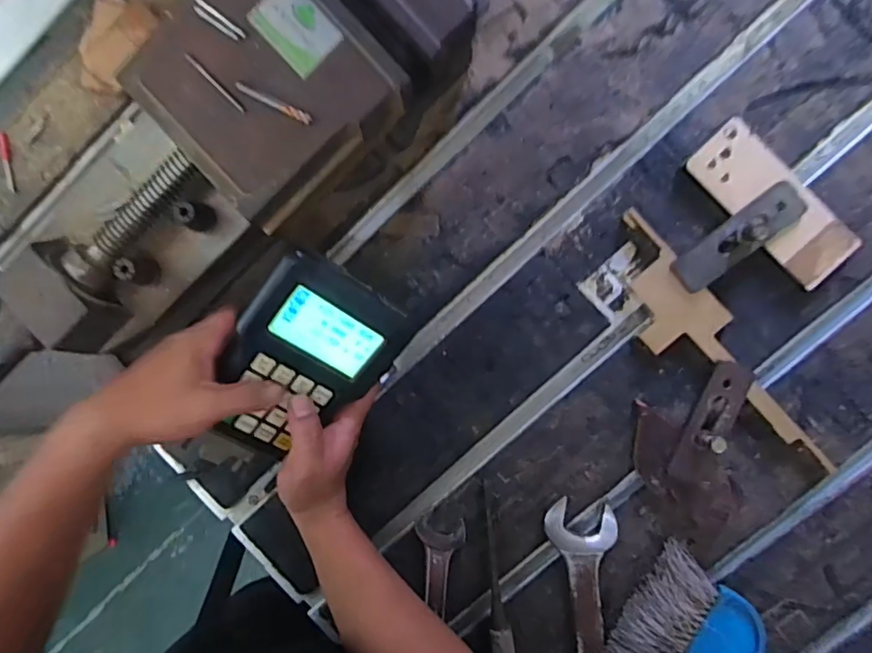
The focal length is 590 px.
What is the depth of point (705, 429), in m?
0.427
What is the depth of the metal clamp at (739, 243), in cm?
42.7
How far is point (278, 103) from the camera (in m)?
0.361
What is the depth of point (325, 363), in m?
0.402
